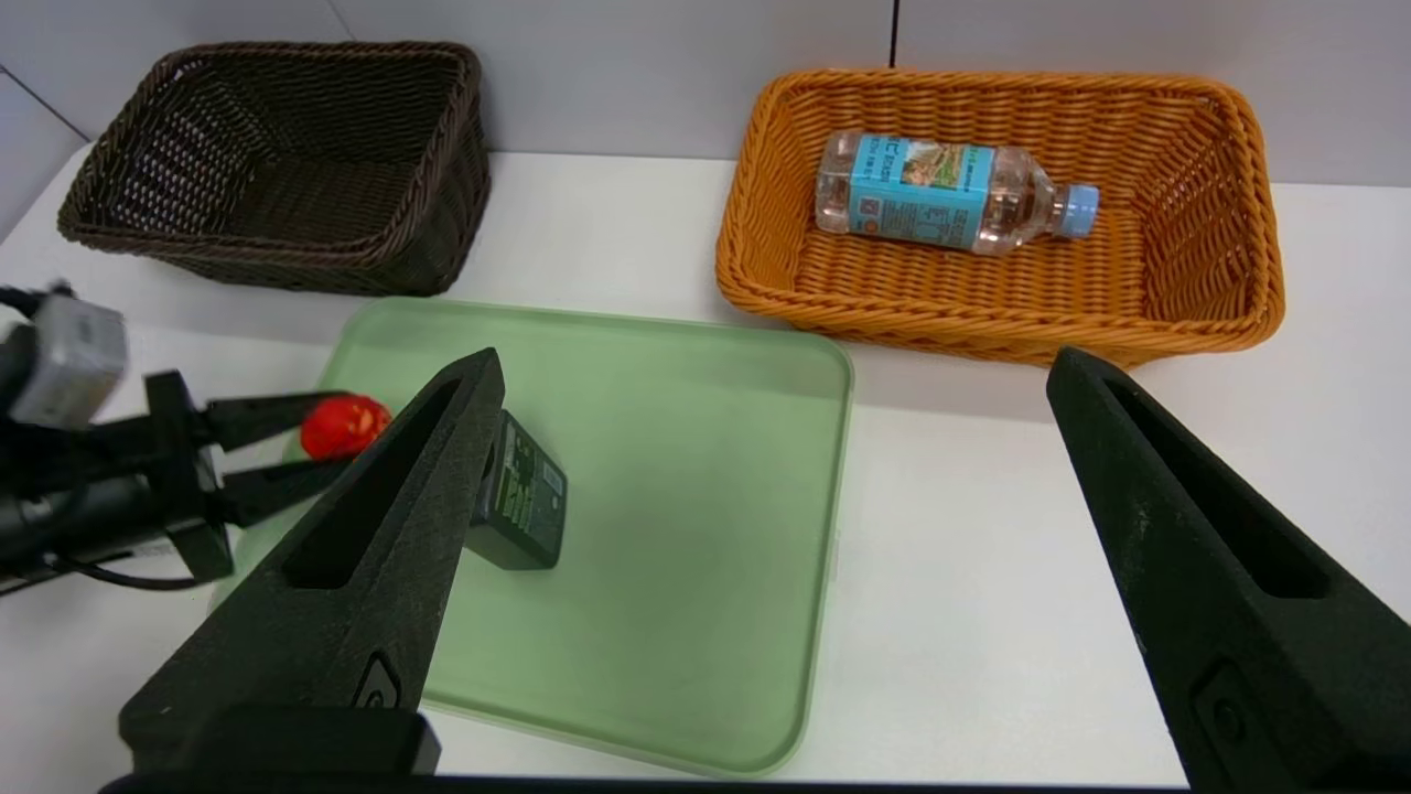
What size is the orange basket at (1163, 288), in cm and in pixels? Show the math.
Real size ≈ 30.1 cm
Endpoints: (724, 214), (1274, 222)
Size in the image = √((1274 − 724)² + (222 − 214)²) = 550 px
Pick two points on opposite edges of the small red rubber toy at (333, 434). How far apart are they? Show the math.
Real size ≈ 4.3 cm
Endpoints: (310, 457), (370, 398)
Size in the image = √((370 − 310)² + (457 − 398)²) = 84 px
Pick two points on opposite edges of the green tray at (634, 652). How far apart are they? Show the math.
Real size ≈ 27.4 cm
Endpoints: (542, 732), (594, 315)
Size in the image = √((594 − 542)² + (732 − 315)²) = 420 px
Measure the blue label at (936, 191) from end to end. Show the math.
Real size ≈ 8.3 cm
Endpoints: (851, 179), (986, 199)
Size in the image = √((986 − 851)² + (199 − 179)²) = 136 px
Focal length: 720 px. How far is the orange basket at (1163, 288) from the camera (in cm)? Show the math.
Depth = focal length × real size / size in the image = 720 × 30.1 / 550 = 39.4 cm
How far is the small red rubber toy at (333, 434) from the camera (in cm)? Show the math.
Depth = focal length × real size / size in the image = 720 × 4.3 / 84 = 36.9 cm
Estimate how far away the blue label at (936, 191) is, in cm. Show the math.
Depth = focal length × real size / size in the image = 720 × 8.3 / 136 = 43.9 cm
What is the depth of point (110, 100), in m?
0.674
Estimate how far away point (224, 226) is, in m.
0.614
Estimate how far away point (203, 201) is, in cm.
60.2
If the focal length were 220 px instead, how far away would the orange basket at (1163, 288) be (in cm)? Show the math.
Depth = focal length × real size / size in the image = 220 × 30.1 / 550 = 12.0 cm
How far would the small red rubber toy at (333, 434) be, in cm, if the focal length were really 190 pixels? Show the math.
Depth = focal length × real size / size in the image = 190 × 4.3 / 84 = 9.7 cm
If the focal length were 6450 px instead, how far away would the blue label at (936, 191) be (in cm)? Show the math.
Depth = focal length × real size / size in the image = 6450 × 8.3 / 136 = 393.6 cm
